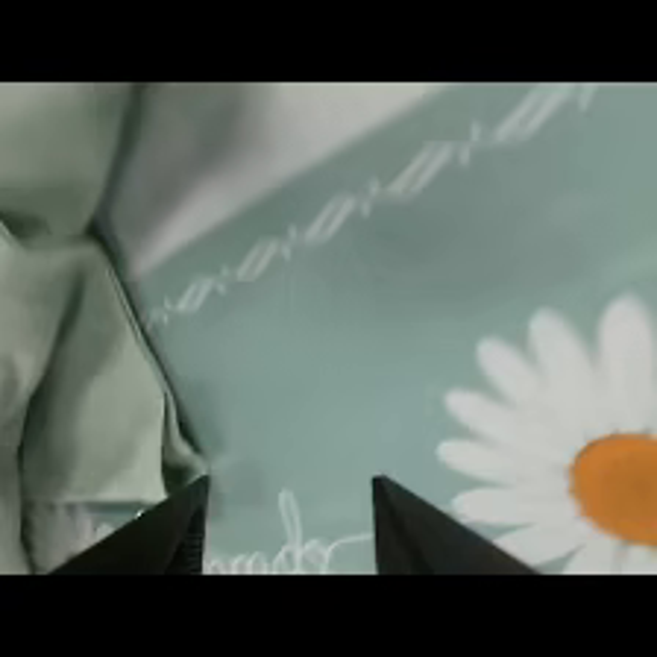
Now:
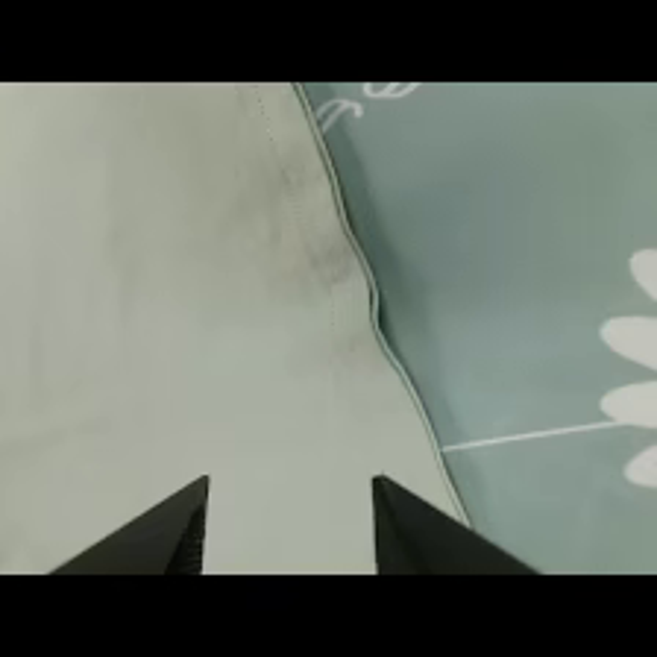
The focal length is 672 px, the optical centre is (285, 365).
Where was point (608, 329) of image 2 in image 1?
[446, 451]
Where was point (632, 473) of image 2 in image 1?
hidden
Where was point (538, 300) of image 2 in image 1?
[393, 429]
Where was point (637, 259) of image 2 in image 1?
[455, 400]
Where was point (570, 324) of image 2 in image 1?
[419, 447]
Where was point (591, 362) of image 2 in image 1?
[440, 475]
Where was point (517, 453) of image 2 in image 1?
hidden
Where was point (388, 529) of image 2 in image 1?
on the gripper
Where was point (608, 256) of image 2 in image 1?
[434, 397]
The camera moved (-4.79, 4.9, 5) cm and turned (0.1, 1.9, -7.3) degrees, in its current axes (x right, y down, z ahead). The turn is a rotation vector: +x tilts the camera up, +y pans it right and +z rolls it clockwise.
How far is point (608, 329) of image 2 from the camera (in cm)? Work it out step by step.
Match in image 1: (446, 451)
Lens distortion: small
Without the rotation = (446, 451) rotated by (-0.1, -1.9, 7.3) degrees = (411, 470)
Parallax in x = 411 - 608 = -197 px
Pixels from centre = 411 - 285 = 126 px
Depth = (focal length * move right - pixels from centre * move ahead) / parallax = (672 * (-4.79) - 126 * 5) / (-197) = (-3218.88 - 630) / (-197) = -3848.88 / (-197) = 19.5 cm
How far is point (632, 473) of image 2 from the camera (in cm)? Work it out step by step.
Match in image 1: hidden, so can't triangulate
Estimated depth ≈ 20.5 cm
